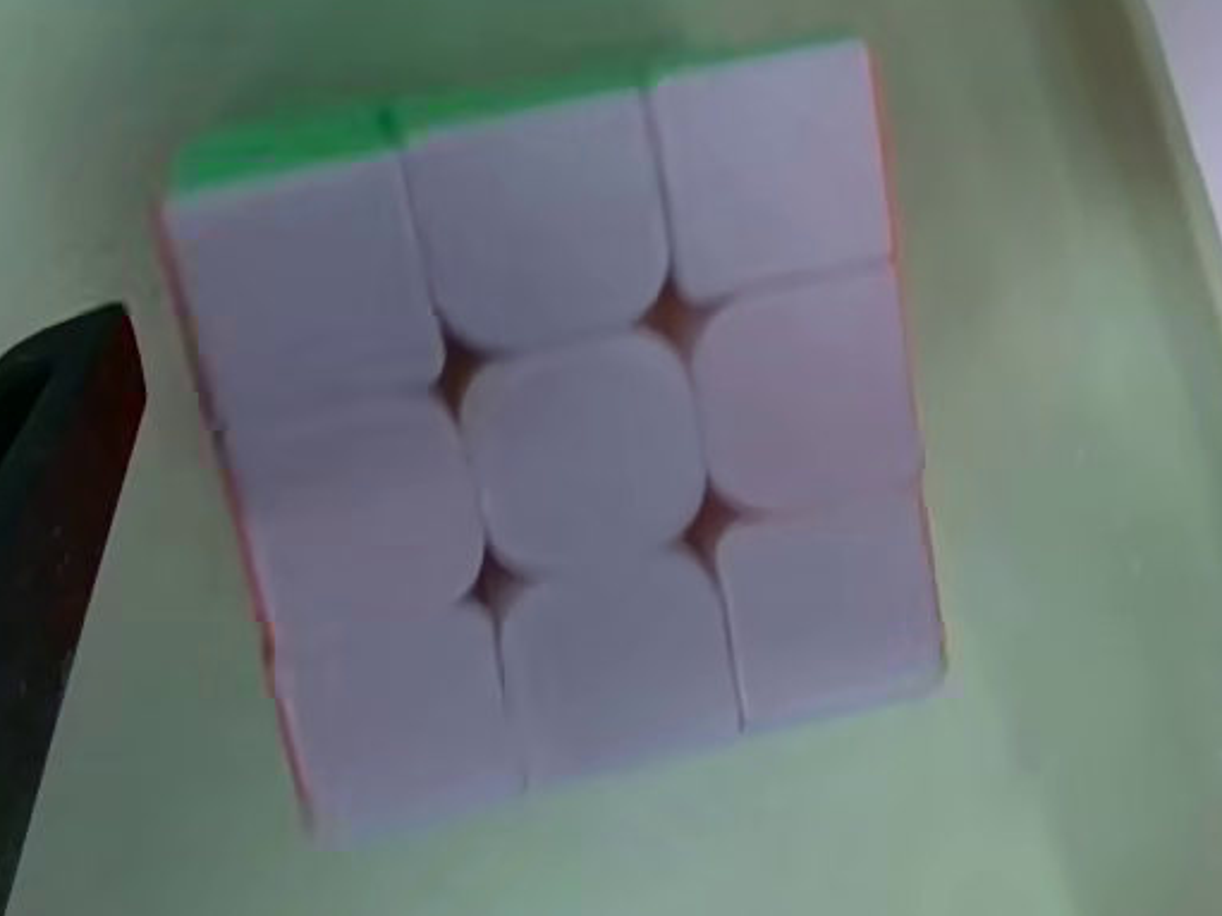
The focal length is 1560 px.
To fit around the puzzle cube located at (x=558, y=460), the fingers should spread 2.1 in.
